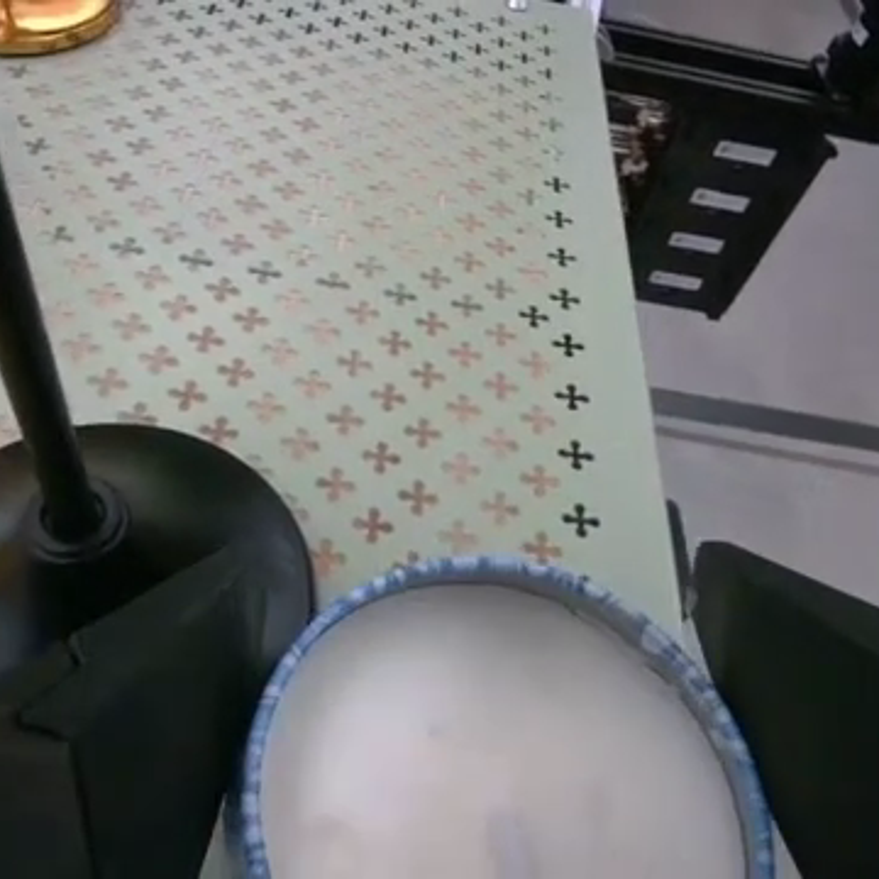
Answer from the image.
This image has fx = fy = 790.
Getting the fingertips onto the white-filled blue cup at (496, 731) requires moving 0 millimetres to the right, 9 millimetres down and 19 millimetres back.
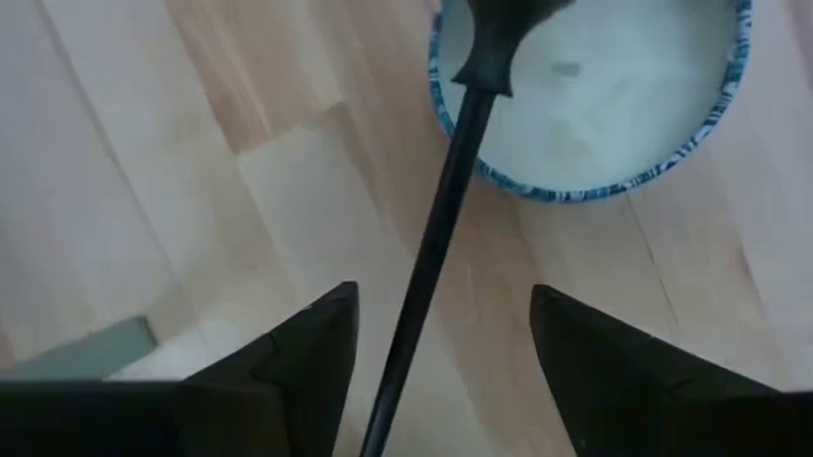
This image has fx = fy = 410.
Getting the fingertips onto the blue-rimmed bowl at (597, 191) requires moving 26 millimetres to the right, 35 millimetres up and 20 millimetres back.
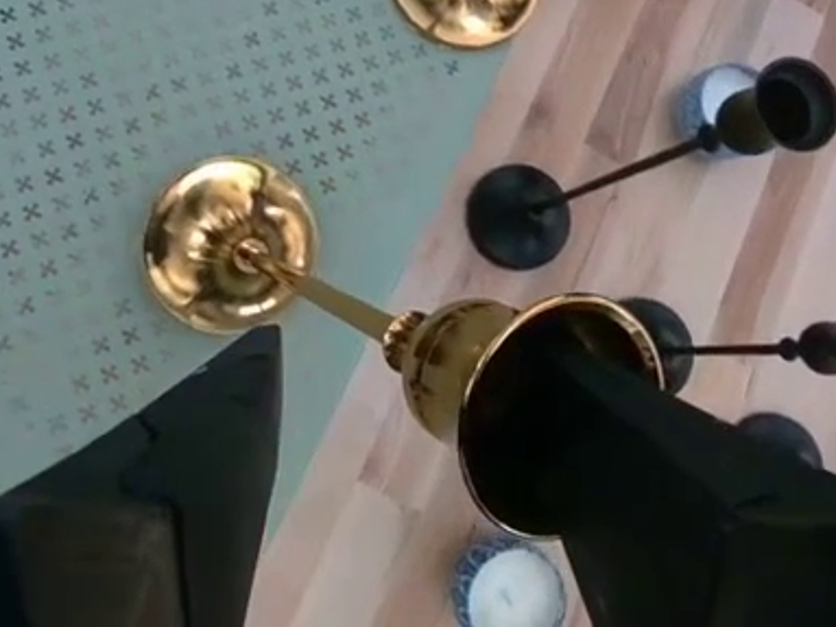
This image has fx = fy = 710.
Getting the fingertips onto the top cup at (524, 413) requires moving 15 millimetres to the right, 1 millimetre down and 13 millimetres back.
